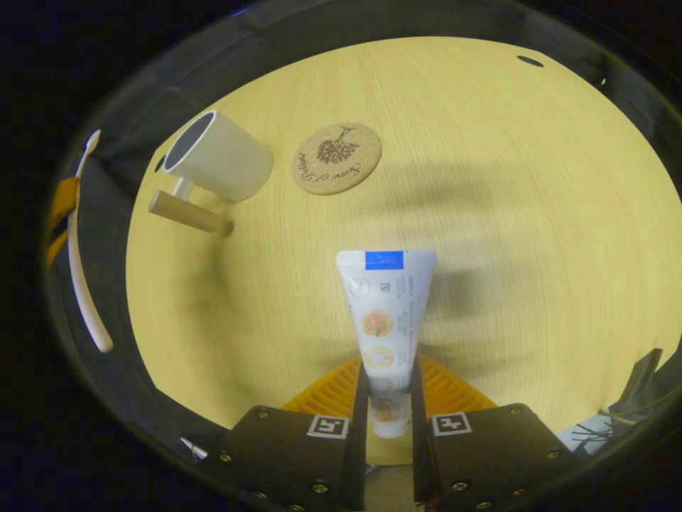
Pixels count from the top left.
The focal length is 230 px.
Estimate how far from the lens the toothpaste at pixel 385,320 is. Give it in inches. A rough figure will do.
Around 4 inches.

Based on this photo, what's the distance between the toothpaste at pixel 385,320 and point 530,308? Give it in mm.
Roughly 124 millimetres in a straight line.

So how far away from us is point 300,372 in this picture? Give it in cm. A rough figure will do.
Depth: 18 centimetres.

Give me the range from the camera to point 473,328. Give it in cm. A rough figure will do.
The depth is 14 centimetres.

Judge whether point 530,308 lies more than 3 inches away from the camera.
Yes

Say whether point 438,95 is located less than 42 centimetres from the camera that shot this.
Yes

